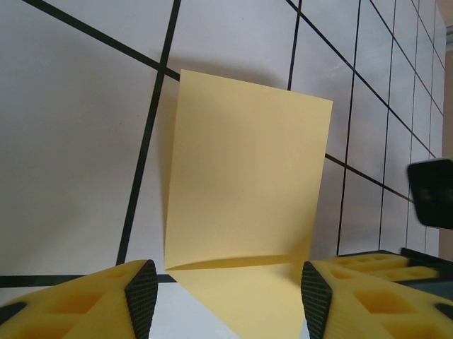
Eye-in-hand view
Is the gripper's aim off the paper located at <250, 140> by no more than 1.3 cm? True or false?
false

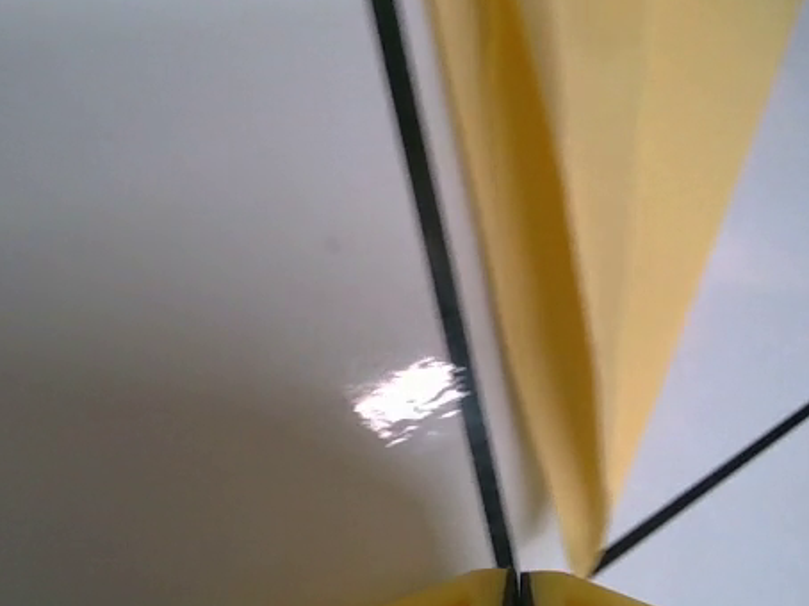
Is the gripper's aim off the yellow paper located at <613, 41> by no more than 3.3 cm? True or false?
false

